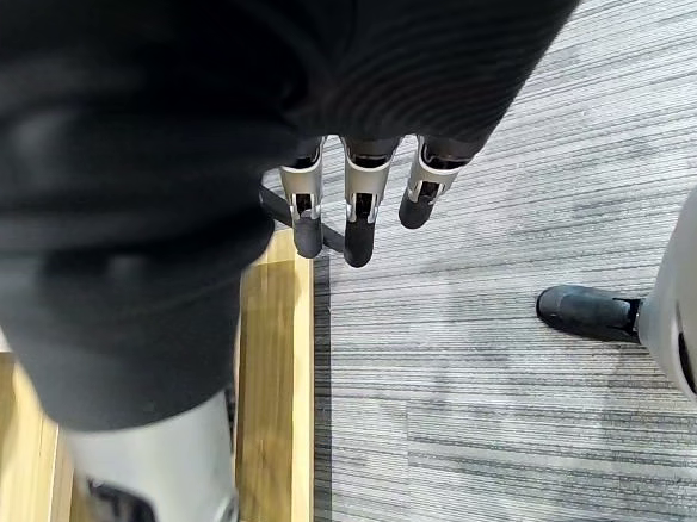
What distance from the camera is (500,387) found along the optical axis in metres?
0.54

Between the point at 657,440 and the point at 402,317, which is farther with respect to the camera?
the point at 402,317

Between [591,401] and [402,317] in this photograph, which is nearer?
[591,401]

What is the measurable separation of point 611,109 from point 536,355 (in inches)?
14.71

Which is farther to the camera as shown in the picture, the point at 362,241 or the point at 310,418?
the point at 310,418

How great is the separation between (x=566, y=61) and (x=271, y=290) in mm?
593

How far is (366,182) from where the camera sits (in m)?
0.14

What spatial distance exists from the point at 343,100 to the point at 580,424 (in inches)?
22.92

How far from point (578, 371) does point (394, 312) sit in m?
0.27

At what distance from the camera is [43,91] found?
0.04 meters

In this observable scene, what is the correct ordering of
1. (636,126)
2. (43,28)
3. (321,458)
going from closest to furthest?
(43,28) → (636,126) → (321,458)

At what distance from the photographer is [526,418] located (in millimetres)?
516

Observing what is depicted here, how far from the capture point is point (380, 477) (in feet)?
1.93

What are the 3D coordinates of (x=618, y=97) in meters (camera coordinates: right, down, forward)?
(0.389, -0.236, 0.543)

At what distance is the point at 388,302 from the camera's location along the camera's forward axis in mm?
639

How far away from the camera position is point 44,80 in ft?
0.12

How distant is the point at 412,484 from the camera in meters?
0.56

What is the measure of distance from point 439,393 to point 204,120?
0.60 meters

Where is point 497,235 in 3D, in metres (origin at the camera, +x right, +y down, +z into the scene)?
(0.232, -0.039, 0.578)

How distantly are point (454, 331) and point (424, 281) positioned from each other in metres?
0.10

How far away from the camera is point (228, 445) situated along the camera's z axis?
0.07 m

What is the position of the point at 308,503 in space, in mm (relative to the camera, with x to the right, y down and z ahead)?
(-61, 367, 529)

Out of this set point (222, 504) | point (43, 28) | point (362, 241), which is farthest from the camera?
point (362, 241)
